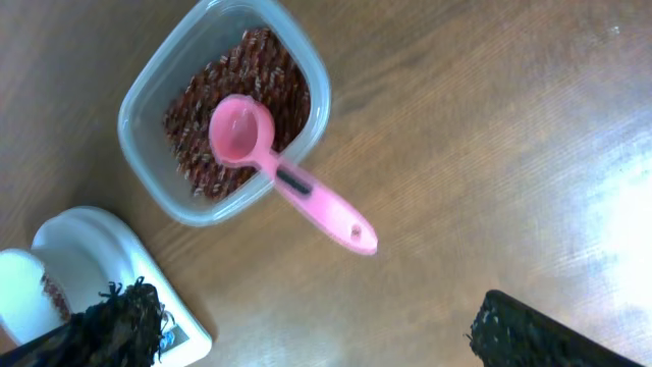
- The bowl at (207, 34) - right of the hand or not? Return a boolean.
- False
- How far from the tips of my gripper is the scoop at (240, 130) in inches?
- 6.5 in.
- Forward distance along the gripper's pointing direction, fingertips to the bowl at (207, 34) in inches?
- 6.9 in.
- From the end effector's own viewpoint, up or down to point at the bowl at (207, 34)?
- Up.
